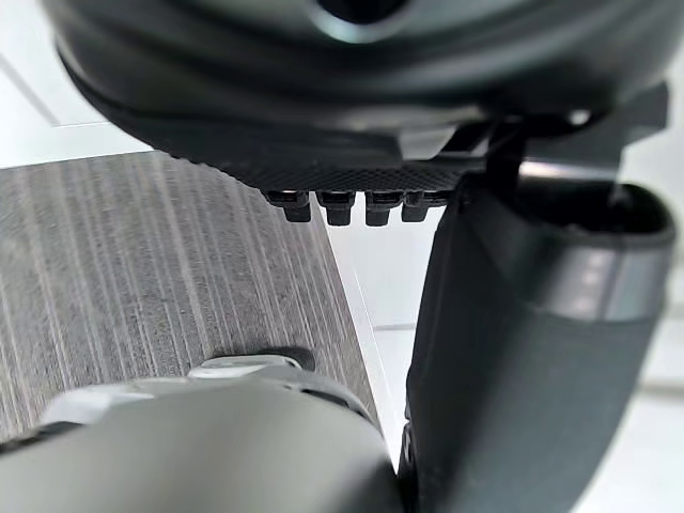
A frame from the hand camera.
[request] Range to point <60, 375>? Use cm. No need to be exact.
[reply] 50
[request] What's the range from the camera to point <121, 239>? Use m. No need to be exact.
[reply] 0.55
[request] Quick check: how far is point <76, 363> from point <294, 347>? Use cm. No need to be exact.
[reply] 35
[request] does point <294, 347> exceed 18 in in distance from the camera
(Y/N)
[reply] Y
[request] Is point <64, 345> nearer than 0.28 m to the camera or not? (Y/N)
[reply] N
